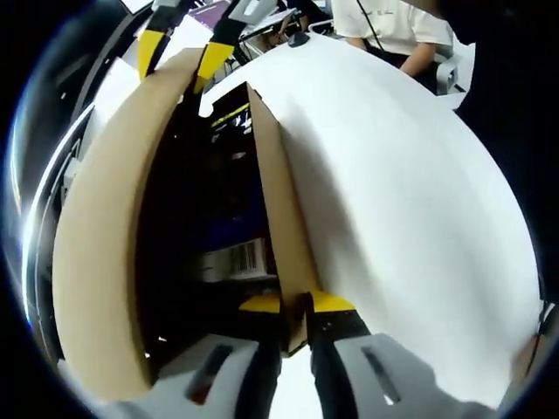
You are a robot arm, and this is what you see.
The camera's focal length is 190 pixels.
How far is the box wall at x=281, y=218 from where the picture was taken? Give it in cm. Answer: Somewhere near 13.4 cm.
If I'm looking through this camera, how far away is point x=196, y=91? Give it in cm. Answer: 11.5 cm, roughly.
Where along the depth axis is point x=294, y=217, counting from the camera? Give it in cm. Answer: The depth is 17.1 cm.
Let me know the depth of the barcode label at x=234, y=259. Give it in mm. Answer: It's about 140 mm away.
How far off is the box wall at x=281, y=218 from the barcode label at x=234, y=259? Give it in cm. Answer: It's about 5.1 cm.
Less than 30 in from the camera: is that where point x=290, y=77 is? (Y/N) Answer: Y
